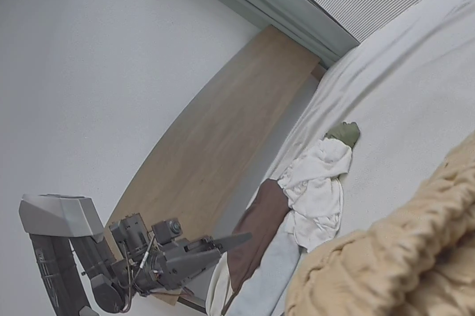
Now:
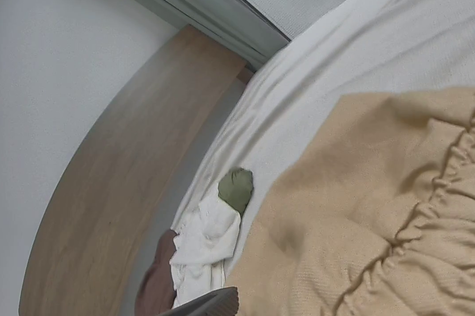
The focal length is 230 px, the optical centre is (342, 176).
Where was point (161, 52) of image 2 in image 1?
[249, 47]
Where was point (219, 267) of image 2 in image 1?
[337, 180]
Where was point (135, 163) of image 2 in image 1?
[228, 134]
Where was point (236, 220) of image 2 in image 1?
[349, 151]
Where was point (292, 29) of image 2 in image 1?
[359, 32]
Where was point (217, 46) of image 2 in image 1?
[295, 44]
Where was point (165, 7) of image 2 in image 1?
[250, 9]
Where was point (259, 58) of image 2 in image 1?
[331, 56]
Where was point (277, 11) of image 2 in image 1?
[348, 15]
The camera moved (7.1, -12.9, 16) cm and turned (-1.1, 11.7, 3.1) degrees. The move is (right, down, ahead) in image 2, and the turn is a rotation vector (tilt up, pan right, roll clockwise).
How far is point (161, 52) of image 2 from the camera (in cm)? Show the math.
Same point in image 1: (249, 47)
Lens distortion: too large to triangulate
Depth by eye ~ 81.9 cm
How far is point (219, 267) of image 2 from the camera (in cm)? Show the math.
Same point in image 1: (337, 180)
Lens distortion: too large to triangulate
Depth by eye ~ 29.4 cm
